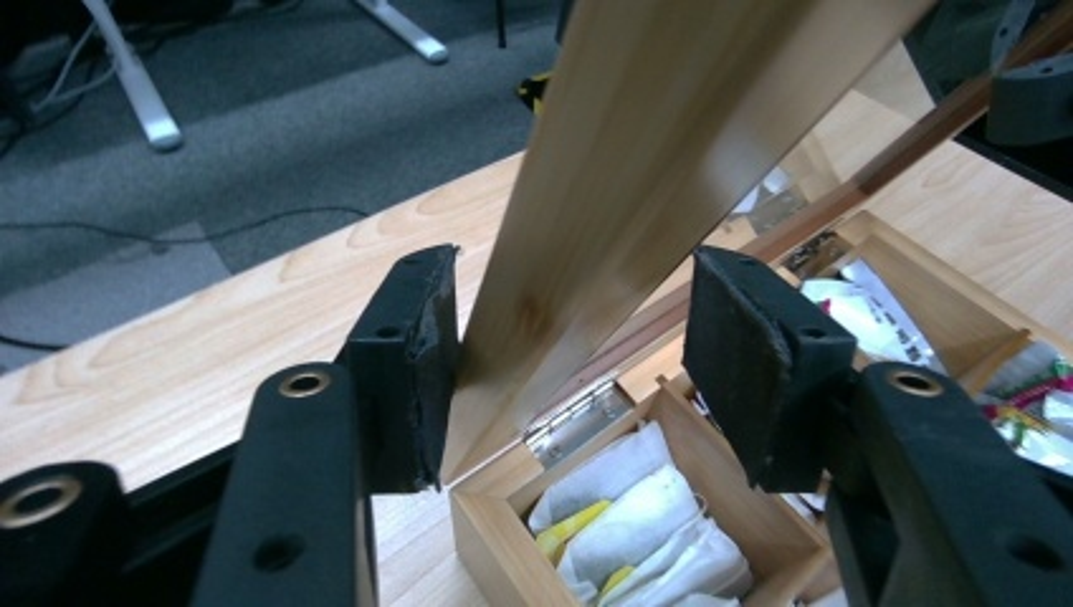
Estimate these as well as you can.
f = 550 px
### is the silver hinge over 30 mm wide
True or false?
False

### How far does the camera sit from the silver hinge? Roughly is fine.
179 mm

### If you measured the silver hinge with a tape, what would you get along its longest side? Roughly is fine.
36 mm

